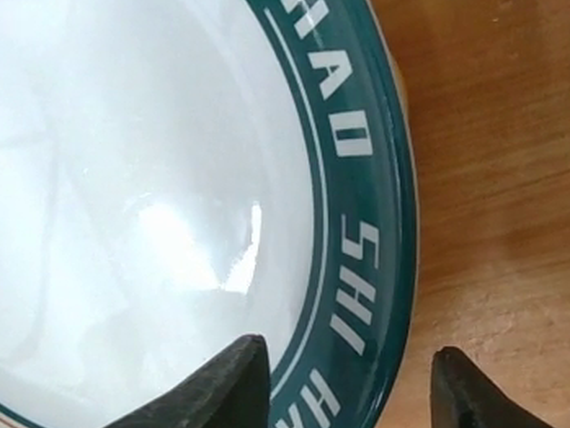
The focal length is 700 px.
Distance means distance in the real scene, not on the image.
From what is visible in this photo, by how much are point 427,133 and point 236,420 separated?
0.288ft

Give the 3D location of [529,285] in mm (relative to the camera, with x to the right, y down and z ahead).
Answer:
(60, 17, 165)

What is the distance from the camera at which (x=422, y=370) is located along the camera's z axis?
187 millimetres

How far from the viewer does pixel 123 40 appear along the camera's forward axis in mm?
165

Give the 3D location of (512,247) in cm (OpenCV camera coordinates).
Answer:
(5.5, 0.8, 16.5)

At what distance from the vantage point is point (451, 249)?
173 millimetres

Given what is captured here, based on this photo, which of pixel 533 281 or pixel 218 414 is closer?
pixel 218 414

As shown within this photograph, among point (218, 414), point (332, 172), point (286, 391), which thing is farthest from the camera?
point (286, 391)

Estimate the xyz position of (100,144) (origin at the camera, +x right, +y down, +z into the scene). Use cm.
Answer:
(-4.4, -1.6, 17.9)

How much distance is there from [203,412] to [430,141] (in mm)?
95

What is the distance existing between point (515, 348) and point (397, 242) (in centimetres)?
6.6

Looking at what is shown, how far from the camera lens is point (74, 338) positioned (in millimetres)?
200

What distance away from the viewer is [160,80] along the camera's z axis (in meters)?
0.164

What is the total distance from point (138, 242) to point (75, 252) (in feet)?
0.069

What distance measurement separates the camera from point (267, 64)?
14.2cm

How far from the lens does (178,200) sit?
17.2cm

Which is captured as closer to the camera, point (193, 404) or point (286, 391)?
point (193, 404)

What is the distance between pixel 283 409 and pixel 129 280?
0.055 metres

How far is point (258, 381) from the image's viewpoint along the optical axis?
5.19 inches

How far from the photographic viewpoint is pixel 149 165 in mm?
174

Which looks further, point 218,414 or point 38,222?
point 38,222

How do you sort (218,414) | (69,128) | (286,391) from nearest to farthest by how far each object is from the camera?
(218,414)
(286,391)
(69,128)

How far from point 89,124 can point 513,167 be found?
0.336 ft
